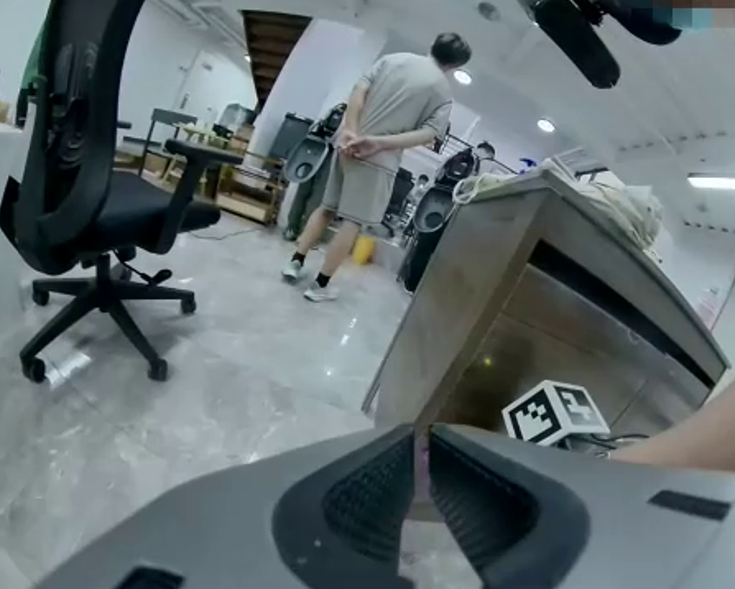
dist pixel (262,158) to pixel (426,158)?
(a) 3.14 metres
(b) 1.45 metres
(a) 3.14 metres
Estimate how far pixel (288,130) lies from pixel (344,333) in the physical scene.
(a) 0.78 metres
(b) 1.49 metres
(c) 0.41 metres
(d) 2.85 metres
(d) 2.85 metres
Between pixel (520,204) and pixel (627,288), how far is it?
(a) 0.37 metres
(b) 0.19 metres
(b) 0.19 metres
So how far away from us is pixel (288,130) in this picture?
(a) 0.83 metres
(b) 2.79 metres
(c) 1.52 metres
(b) 2.79 metres
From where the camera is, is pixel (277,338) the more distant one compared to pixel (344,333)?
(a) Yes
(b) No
(b) No
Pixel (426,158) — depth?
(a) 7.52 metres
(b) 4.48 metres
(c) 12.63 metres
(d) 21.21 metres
(b) 4.48 metres
